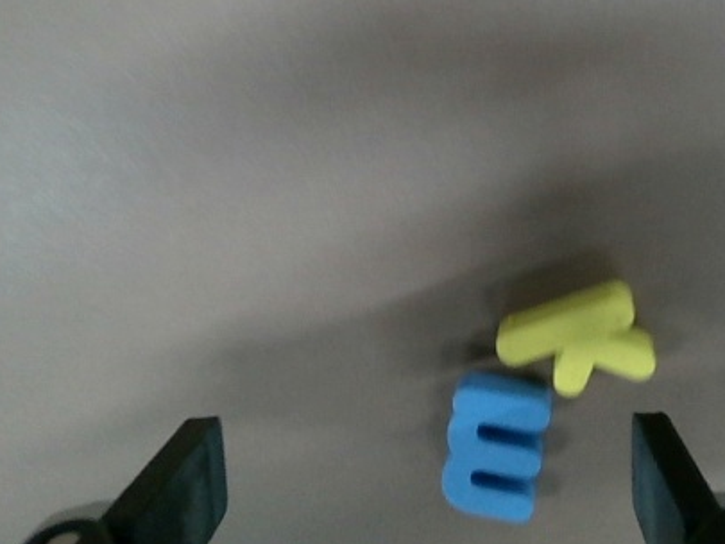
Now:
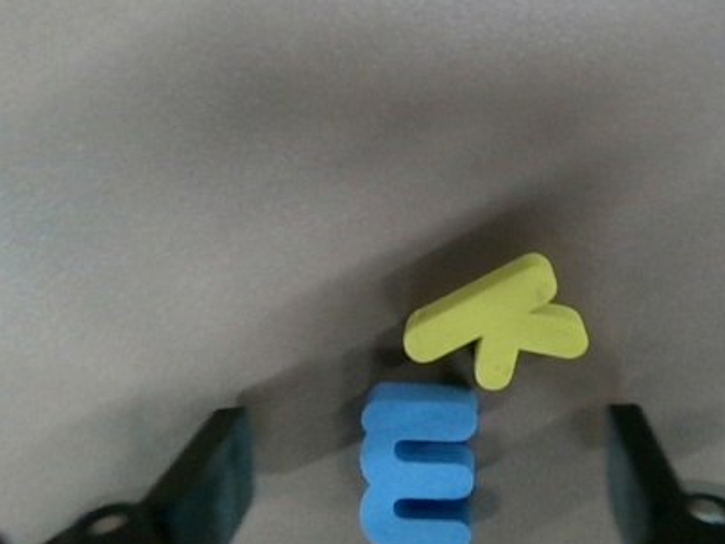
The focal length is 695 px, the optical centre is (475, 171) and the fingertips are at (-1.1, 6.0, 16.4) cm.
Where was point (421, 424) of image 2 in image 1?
[502, 413]
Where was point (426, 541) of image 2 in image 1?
[494, 508]
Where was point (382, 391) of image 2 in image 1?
[471, 378]
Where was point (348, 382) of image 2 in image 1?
[443, 365]
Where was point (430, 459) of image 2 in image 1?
[506, 442]
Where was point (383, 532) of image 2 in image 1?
[459, 494]
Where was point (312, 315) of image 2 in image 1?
[417, 311]
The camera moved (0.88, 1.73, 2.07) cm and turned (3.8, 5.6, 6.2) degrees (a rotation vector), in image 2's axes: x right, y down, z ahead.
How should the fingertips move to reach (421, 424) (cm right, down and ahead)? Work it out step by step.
In image 1: (502, 413)
Lens distortion: small
With the camera's turn undone = (502, 413) rotated by (-3.8, -5.6, -6.2) degrees = (463, 465)
Shift in x = 463 - 421 = 42 px
Pixels from centre = 463 - 475 = -12 px
Depth = (focal length · move right - pixels from centre · move ahead) / shift = (695 · 0.88 - (-12) · 2.07) / 42 = (611.6 - (-24.84)) / 42 = 636.44 / 42 = 15.2 cm
Right of the camera = (x - centre x) · depth / focal length = (421 - 475) · 15.2 / 695 = -1.2 cm
Down from the camera = (y - centre y) · depth / focal length = (424 - 171) · 15.2 / 695 = 5.5 cm
From the fingertips = (right, down, depth) - fingertips = (-1.2, 5.5, 15.2) - (-1.1, 6.0, 16.4) = (-0.1, -0.5, -1.2) cm
Between the fingers? yes
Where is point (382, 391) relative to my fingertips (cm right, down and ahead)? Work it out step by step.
In image 1: (471, 378)
Lens distortion: small
With the camera's turn undone = (471, 378) rotated by (-3.8, -5.6, -6.2) degrees = (428, 433)
Shift in x = 428 - 382 = 46 px
Pixels from centre = 428 - 475 = -47 px
Depth = (focal length · move right - pixels from centre · move ahead) / shift = (695 · 0.88 - (-47) · 2.07) / 46 = (611.6 - (-97.29)) / 46 = 708.89 / 46 = 15.4 cm
Right of the camera = (x - centre x) · depth / focal length = (382 - 475) · 15.4 / 695 = -2.1 cm
Down from the camera = (y - centre y) · depth / focal length = (391 - 171) · 15.4 / 695 = 4.9 cm
From the fingertips = (right, down, depth) - fingertips = (-2.1, 4.9, 15.4) - (-1.1, 6.0, 16.4) = (-1.0, -1.1, -1.0) cm
Between the fingers? maybe
